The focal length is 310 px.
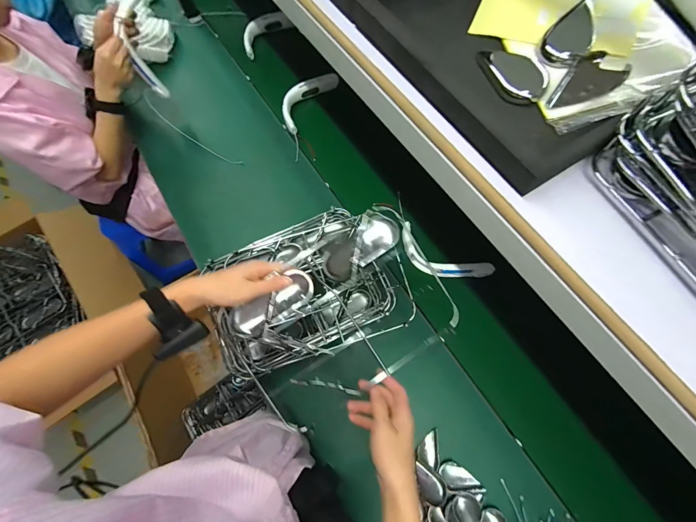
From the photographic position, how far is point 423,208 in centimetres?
102.4

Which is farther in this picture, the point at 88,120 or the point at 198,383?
the point at 198,383

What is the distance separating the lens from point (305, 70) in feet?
3.37

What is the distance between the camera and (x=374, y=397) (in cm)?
45.0

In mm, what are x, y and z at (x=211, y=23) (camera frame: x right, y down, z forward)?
(-492, -859, 1111)

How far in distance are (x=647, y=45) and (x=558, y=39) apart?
3.30 inches

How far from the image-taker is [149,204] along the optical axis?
0.98 metres

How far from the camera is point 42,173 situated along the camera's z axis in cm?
73.4

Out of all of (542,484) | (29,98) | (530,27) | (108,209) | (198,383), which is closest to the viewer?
(530,27)

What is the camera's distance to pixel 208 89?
100.8 cm

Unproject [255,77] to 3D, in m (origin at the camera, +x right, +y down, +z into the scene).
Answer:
(-0.312, -0.619, 1.037)

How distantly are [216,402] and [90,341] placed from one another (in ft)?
3.38

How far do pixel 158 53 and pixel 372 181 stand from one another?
827 mm

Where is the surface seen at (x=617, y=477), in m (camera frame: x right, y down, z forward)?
(0.577, 0.462, 0.655)

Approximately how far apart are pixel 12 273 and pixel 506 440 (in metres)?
1.68

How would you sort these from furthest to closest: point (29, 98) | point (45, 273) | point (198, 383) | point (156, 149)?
point (198, 383) > point (45, 273) > point (156, 149) > point (29, 98)

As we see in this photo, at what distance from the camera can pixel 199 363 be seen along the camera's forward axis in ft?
4.55

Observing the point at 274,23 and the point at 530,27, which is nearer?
the point at 530,27

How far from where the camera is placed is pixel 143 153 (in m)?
0.89

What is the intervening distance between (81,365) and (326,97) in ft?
3.03

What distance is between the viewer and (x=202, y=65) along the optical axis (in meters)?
1.04

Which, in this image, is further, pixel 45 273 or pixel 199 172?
pixel 45 273

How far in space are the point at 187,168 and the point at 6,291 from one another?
0.92m
